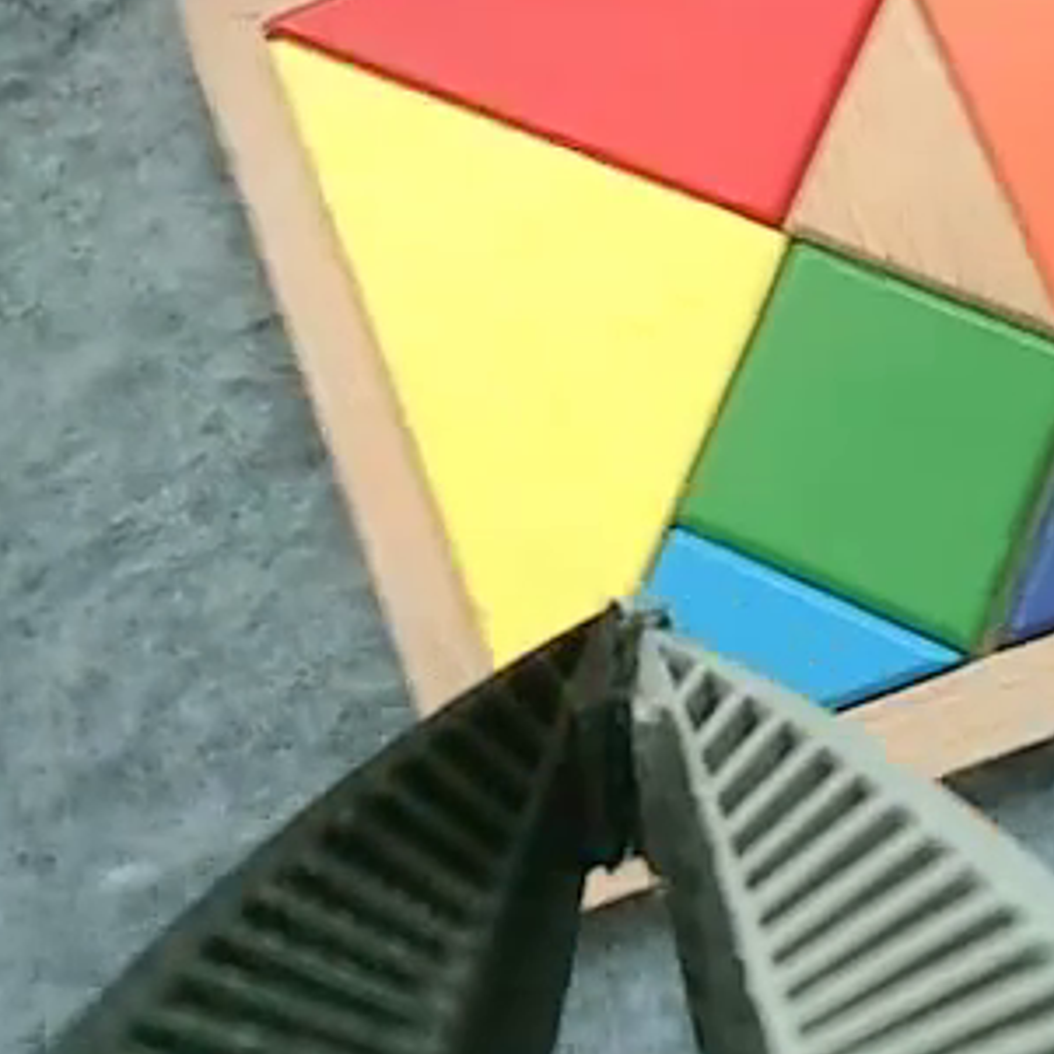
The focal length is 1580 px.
**For my lab report, what is the width of the green square? Use inches. Format: JSON**
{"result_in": 1.4}

**What's the depth of the bare-wood triangle at pixel (926, 166) in this frame? Use inches. Format: JSON**
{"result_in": 7.1}

**Straight-line distance, the light blue triangle at pixel (789, 625) to the bare-wood triangle at pixel (926, 166)? Use inches. Format: JSON**
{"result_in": 2.1}

**Quick check: how far is the yellow triangle at pixel (516, 323) from the orange parallelogram at pixel (1041, 8)? Use inches. Format: JSON**
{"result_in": 2.7}

